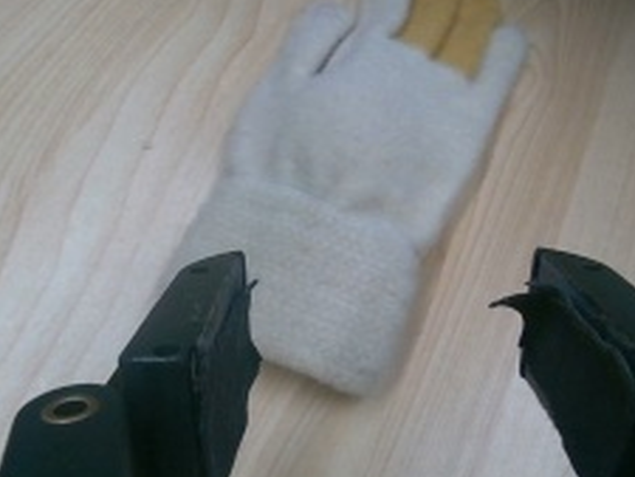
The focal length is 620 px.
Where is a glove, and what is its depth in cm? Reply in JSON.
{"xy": [362, 131], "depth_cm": 20.7}
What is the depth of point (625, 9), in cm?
29.2
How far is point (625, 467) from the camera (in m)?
0.08
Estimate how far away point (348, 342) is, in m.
0.18
